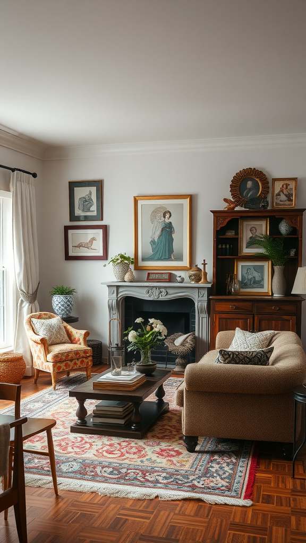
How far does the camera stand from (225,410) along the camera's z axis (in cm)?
358

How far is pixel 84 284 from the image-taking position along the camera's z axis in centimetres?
736

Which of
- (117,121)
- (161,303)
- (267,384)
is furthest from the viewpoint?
(161,303)

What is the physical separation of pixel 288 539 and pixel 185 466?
1070mm

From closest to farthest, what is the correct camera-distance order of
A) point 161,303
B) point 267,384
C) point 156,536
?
point 156,536
point 267,384
point 161,303

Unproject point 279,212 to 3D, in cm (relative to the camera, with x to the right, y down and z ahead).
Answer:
(164, -76, 618)

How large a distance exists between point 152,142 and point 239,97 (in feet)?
7.16

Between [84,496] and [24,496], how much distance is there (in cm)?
65

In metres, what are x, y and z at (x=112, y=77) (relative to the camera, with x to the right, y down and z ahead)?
(-0.37, -1.78, 4.37)

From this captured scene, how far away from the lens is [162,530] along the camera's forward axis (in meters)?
2.65

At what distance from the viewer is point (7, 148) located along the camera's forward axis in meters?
6.42

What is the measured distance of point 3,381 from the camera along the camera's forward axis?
5.56 meters

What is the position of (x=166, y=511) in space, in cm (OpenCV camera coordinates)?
(8, 144, 286)

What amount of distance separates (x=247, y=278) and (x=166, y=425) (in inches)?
111

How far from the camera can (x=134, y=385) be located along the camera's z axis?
4141 mm

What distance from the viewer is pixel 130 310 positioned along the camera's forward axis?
23.5ft

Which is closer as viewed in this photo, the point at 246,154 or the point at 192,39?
the point at 192,39

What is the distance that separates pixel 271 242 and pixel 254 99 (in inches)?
79.2

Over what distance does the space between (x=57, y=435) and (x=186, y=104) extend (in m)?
3.60

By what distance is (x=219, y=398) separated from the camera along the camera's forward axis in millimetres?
3584

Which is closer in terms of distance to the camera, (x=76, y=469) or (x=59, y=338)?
(x=76, y=469)

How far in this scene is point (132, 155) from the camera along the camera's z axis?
23.2 ft

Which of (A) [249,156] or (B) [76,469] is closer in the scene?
(B) [76,469]
